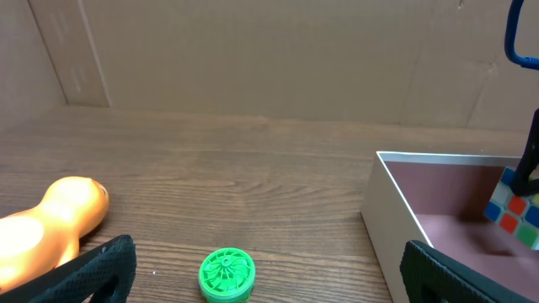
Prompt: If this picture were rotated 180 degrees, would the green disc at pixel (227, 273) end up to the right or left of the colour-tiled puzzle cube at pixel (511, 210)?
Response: right

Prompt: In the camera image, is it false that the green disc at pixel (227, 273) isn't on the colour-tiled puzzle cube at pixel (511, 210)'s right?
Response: no

